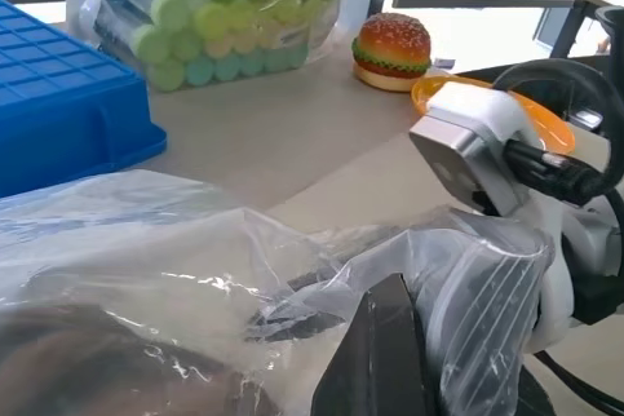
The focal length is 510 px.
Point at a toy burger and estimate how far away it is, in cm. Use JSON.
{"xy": [392, 45], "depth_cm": 57.5}
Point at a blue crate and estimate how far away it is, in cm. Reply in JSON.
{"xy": [51, 111], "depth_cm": 31.2}
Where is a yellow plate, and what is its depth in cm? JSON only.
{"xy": [556, 136], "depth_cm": 55.5}
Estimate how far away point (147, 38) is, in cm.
42.8
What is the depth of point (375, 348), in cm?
6.9
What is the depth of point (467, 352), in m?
0.069
